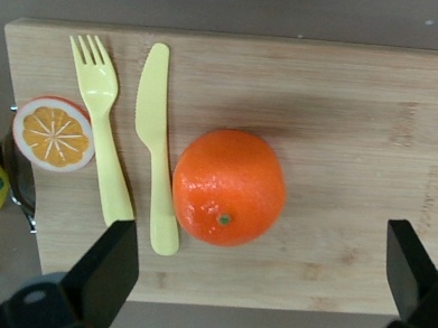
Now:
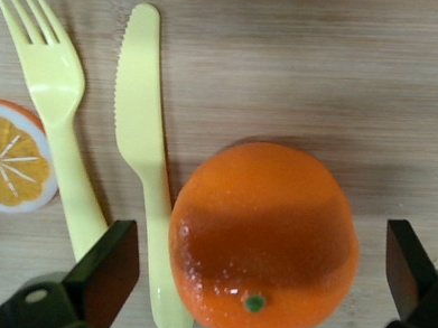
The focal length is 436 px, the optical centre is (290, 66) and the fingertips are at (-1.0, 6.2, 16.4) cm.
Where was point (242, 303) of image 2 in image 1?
[217, 220]
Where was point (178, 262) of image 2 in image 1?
[178, 197]
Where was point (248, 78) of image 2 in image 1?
[222, 90]
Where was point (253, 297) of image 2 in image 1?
[223, 217]
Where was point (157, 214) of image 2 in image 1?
[159, 173]
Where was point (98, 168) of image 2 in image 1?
[121, 143]
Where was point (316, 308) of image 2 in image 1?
[259, 224]
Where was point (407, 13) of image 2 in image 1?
[320, 56]
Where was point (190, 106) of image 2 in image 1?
[185, 106]
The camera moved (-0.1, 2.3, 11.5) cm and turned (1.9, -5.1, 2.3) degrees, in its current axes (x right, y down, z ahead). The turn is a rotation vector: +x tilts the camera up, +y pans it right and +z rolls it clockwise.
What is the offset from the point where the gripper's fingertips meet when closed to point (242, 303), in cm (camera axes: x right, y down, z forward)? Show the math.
Match in image 1: (217, 220)
Lens distortion: small
Corrected for the turn = (217, 220) rotated by (-1.9, 5.1, -2.3) degrees = (262, 237)
Shift in y = 237 − 303 = -66 px
Pixels from centre = 237 − 66 = 171 px
Depth = (focal length × move down − pixels from centre × move ahead) ÷ shift = (436 × 2.3 − 171 × 11.5) ÷ (-66) = (1002.8 − 1966.5) ÷ (-66) = -963.7 ÷ (-66) = 14.6 cm
Right of the camera = (x − centre x) × depth ÷ focal length = (242 − 290) × 14.6 ÷ 436 = -1.6 cm
Down from the camera = (y − centre y) × depth ÷ focal length = (303 − 66) × 14.6 ÷ 436 = 7.9 cm
From the fingertips = (right, down, depth) − fingertips = (-1.6, 7.9, 14.6) − (-1.0, 6.2, 16.4) = (-0.6, 1.7, -1.8) cm
Between the fingers? maybe
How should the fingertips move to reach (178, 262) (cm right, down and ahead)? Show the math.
Match in image 1: (178, 197)
Lens distortion: small
Corrected for the turn = (178, 197) rotated by (-1.9, 5.1, -2.3) degrees = (223, 214)
Shift in y = 214 − 262 = -48 px
Pixels from centre = 214 − 66 = 148 px
Depth = (focal length × move down − pixels from centre × move ahead) ÷ shift = (436 × 2.3 − 148 × 11.5) ÷ (-48) = (1002.8 − 1702) ÷ (-48) = -699.2 ÷ (-48) = 14.6 cm
Right of the camera = (x − centre x) × depth ÷ focal length = (178 − 290) × 14.6 ÷ 436 = -3.8 cm
Down from the camera = (y − centre y) × depth ÷ focal length = (262 − 66) × 14.6 ÷ 436 = 6.6 cm
From the fingertips = (right, down, depth) − fingertips = (-3.8, 6.6, 14.6) − (-1.0, 6.2, 16.4) = (-2.8, 0.4, -1.8) cm
Between the fingers? maybe
